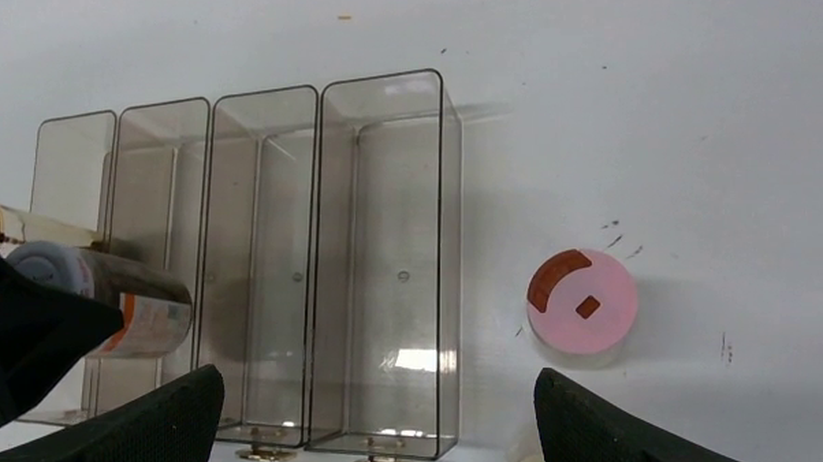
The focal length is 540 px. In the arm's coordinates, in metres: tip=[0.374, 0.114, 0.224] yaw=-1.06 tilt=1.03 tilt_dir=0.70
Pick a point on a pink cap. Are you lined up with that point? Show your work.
Pink cap: at (581, 298)
Going straight down, the gripper lands at: (492, 379)
Offset right in the picture ≈ 0.055 m
Offset up in the picture ≈ 0.035 m
Picture right, in the arm's axes = (cos(yaw), sin(yaw)) = (cos(-1.06), sin(-1.06)) = (0.489, -0.872)
Picture up, in the arm's axes = (-sin(yaw), cos(yaw)) = (0.872, 0.489)
Move = offset right · picture right + offset up · picture up = 0.055 · (0.489, -0.872) + 0.035 · (0.872, 0.489) = (0.057, -0.031) m
Goal = tip + move = (0.374, 0.114) + (0.057, -0.031) = (0.431, 0.083) m
Distance to move = √(0.057² + (-0.031)²) = 0.065 m
Lined up (within 0.02 m)? 0.065 ≥ 0.02, so no
